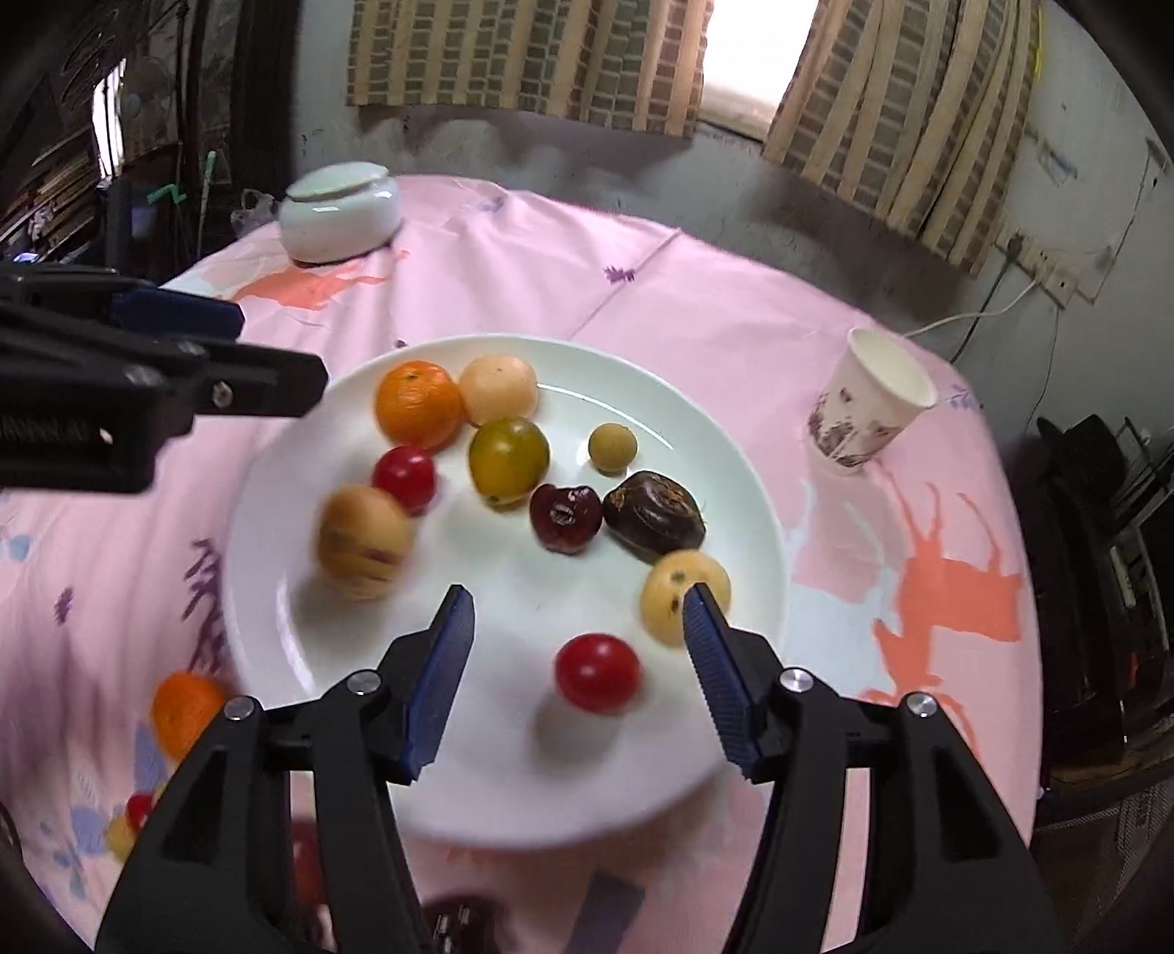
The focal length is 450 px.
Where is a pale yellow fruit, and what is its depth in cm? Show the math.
Position in the image: (679, 571)
Edge pixels: (643, 623), (719, 564)
Size in pixels = √((719 - 643)² + (623 - 564)²) = 96 px
Real size ≈ 3.9 cm
Depth = focal length · real size / size in pixels = 450 · 3.9 / 96 = 18.3 cm
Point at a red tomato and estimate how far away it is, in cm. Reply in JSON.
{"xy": [596, 667], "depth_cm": 15.0}
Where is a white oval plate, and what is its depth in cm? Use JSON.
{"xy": [527, 770], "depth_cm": 14.4}
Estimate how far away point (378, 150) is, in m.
0.94
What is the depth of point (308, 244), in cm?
33.9
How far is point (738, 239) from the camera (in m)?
0.83
